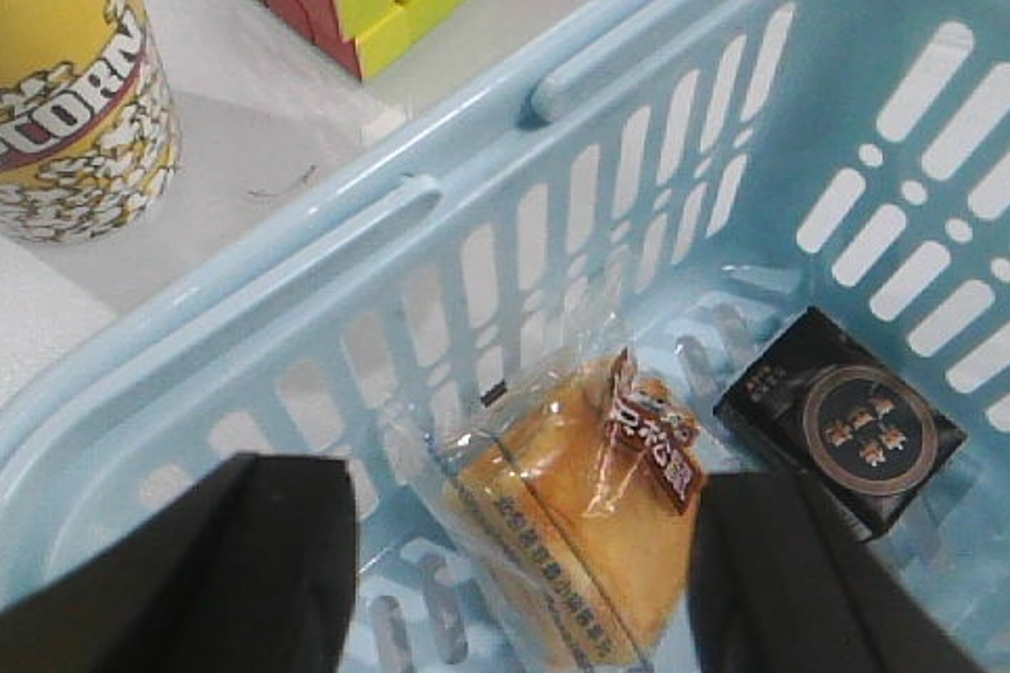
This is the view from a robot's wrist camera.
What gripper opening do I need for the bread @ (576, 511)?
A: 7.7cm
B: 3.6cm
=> A: 7.7cm
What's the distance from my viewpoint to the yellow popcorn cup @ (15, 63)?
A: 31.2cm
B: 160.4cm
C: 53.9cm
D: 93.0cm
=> A: 31.2cm
